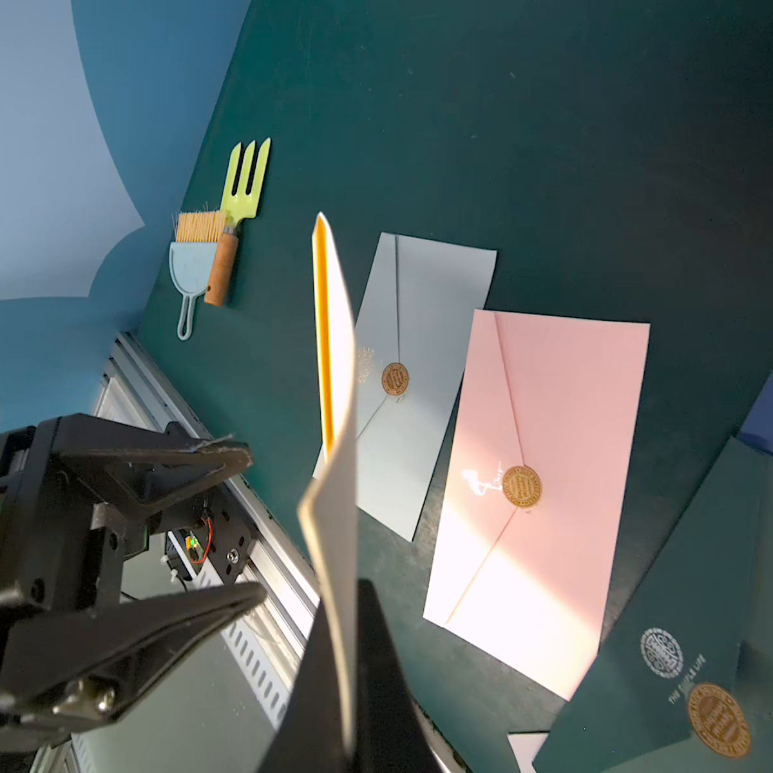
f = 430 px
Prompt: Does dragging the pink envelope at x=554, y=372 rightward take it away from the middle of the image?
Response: yes

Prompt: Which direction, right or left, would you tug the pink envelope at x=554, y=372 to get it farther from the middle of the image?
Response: right

